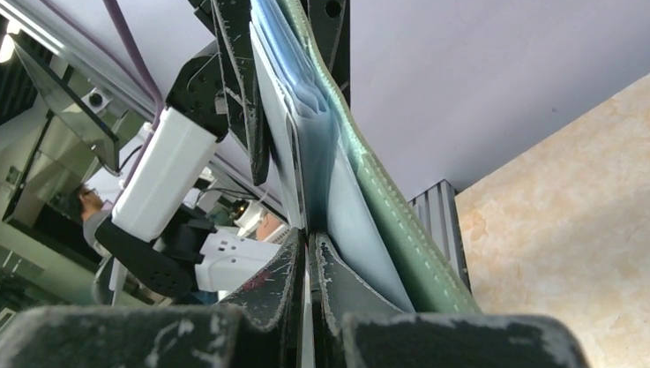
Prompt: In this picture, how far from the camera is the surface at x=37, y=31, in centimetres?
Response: 63.9 cm

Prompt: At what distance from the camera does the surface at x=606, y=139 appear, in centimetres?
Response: 49.3 cm

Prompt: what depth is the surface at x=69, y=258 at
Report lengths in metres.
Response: 4.400 m

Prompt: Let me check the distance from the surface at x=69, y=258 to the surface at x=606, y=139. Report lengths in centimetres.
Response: 524.1 cm

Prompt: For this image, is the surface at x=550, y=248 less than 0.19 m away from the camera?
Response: No

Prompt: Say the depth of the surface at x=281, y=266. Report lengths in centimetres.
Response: 10.1 cm

